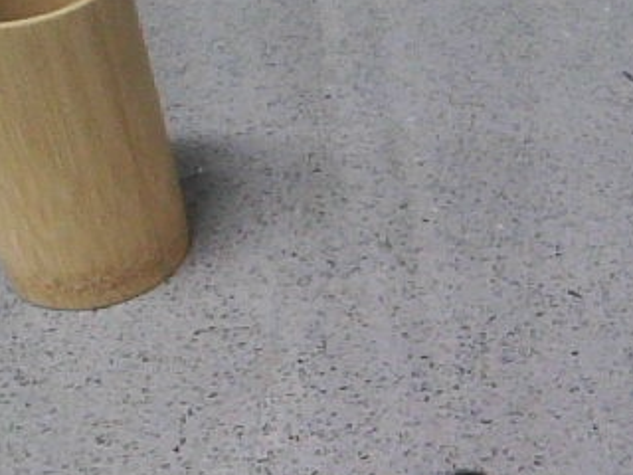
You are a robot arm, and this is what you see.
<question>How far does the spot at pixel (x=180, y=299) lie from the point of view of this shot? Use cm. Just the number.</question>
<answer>41.1</answer>
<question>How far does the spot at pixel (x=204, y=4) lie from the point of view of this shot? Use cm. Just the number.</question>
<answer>60.3</answer>
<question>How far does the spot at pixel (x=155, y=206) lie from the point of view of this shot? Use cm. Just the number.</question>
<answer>39.9</answer>
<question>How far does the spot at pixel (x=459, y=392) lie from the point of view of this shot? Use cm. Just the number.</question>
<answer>36.2</answer>
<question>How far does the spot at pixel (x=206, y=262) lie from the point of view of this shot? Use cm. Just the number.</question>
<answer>42.8</answer>
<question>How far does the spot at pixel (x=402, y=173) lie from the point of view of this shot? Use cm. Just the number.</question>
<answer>46.7</answer>
